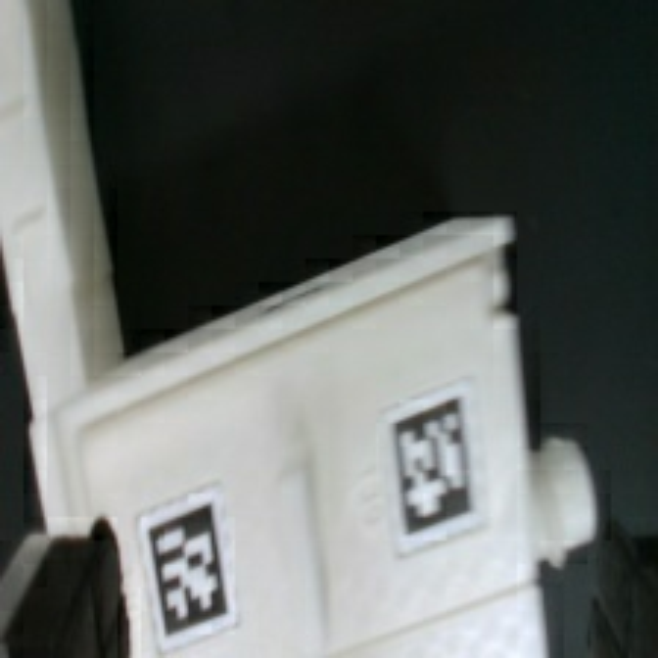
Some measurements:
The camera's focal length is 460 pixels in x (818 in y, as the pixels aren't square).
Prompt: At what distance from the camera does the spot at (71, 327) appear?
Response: About 15.8 cm.

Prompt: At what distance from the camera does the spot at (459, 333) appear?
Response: About 13.0 cm.

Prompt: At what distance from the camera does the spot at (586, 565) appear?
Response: About 19.4 cm.

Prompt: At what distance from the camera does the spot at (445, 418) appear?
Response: About 13.2 cm.

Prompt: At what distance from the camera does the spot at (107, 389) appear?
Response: About 13.2 cm.

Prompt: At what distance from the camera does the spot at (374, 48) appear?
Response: About 17.9 cm.

